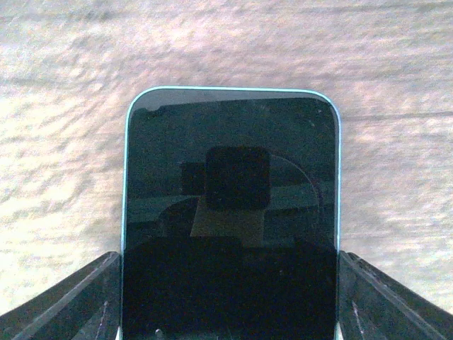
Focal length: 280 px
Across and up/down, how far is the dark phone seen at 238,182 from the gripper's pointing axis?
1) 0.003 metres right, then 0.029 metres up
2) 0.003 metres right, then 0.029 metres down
1
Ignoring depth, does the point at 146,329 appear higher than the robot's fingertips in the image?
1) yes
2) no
2
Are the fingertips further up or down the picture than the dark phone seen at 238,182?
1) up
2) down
2
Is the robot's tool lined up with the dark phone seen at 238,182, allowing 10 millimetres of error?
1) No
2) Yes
1
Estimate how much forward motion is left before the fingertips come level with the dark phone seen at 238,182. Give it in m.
0.009 metres.
